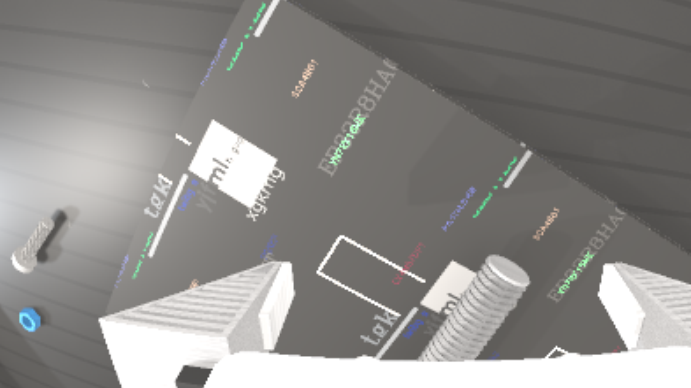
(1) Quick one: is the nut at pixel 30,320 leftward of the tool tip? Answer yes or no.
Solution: Yes.
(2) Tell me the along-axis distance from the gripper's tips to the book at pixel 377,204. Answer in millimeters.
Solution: ~37mm.
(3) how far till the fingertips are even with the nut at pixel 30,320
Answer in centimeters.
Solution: ~3.9cm.
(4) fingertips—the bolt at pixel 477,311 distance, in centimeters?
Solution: ~3.0cm.
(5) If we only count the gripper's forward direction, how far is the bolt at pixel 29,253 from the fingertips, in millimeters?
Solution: ~37mm.
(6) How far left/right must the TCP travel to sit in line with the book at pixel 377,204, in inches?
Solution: Left: 0.8in.
